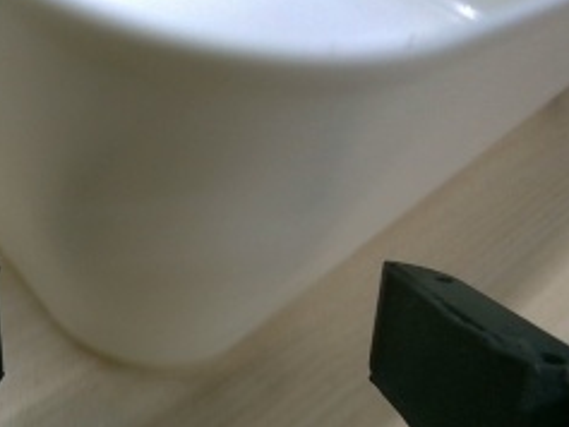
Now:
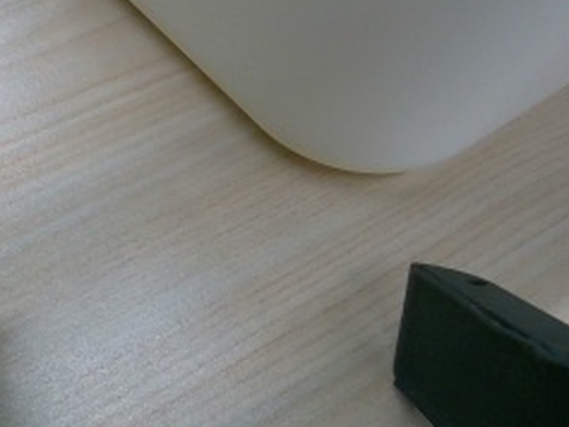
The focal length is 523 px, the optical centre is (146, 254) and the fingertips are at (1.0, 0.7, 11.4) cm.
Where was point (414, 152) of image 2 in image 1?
[194, 344]
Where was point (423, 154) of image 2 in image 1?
[202, 347]
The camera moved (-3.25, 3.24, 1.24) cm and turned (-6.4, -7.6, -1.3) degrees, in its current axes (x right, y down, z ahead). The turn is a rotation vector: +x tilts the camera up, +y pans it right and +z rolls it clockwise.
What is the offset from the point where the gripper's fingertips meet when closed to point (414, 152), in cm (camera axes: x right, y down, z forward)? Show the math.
Same point in image 1: (194, 344)
Lens distortion: small
Without the rotation = (194, 344) rotated by (6.4, 7.6, 1.3) degrees = (263, 288)
Shift in x = 263 - 414 = -151 px
Pixels from centre = 263 - 146 = 117 px
Depth = (focal length × move right - pixels from centre × move ahead) / shift = (523 × (-3.25) - 117 × 1.24) / (-151) = (-1699.75 - 145.08) / (-151) = -1844.83 / (-151) = 12.2 cm
Right of the camera = (x - centre x) × depth / focal length = (414 - 146) × 12.2 / 523 = 6.3 cm
Down from the camera = (y - centre y) × depth / focal length = (152 - 254) × 12.2 / 523 = -2.4 cm
From the fingertips = (right, down, depth) - fingertips = (6.3, -2.4, 12.2) - (1.0, 0.7, 11.4) = (5.3, -3.1, 0.8) cm
If I closed now, would that point be between the fingertips? no
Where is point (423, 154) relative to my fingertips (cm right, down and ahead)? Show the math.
Same point in image 1: (202, 347)
Lens distortion: small
Without the rotation = (202, 347) rotated by (6.4, 7.6, 1.3) degrees = (271, 291)
Shift in x = 271 - 423 = -152 px
Pixels from centre = 271 - 146 = 125 px
Depth = (focal length × move right - pixels from centre × move ahead) / shift = (523 × (-3.25) - 125 × 1.24) / (-152) = (-1699.75 - 155) / (-152) = -1854.75 / (-152) = 12.2 cm
Right of the camera = (x - centre x) × depth / focal length = (423 - 146) × 12.2 / 523 = 6.5 cm
Down from the camera = (y - centre y) × depth / focal length = (154 - 254) × 12.2 / 523 = -2.3 cm
From the fingertips = (right, down, depth) - fingertips = (6.5, -2.3, 12.2) - (1.0, 0.7, 11.4) = (5.5, -3.0, 0.8) cm
If I closed now, would that point be between the fingertips? no
